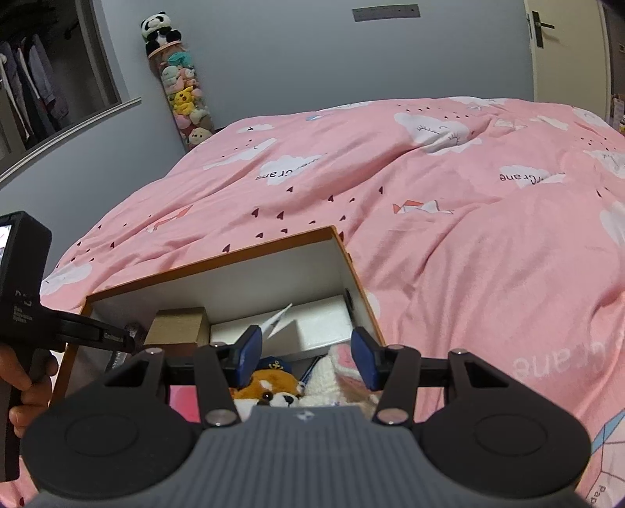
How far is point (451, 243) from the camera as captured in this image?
0.960ft

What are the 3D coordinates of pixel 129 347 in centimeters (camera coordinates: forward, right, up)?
(19.3, -14.0, -6.6)

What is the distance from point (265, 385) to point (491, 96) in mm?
2092

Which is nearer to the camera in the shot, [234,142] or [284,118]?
[234,142]

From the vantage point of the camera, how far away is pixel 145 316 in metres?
0.30

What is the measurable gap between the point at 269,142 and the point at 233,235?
0.43m

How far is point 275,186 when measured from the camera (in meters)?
0.57

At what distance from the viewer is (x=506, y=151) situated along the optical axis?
537 millimetres

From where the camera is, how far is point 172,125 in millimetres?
1827

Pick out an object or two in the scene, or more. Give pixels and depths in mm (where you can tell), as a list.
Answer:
- pink cloud-print duvet [469, 219]: 302 mm
- door [566, 51]

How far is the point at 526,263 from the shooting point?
22.1 centimetres

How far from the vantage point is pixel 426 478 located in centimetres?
3.7

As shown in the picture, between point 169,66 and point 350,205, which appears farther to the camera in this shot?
point 169,66

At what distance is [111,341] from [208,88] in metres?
2.15

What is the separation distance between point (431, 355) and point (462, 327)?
3.9 centimetres

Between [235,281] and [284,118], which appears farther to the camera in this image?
[284,118]

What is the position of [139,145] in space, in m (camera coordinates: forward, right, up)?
(1.563, -1.096, 0.759)

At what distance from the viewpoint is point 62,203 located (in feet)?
3.56
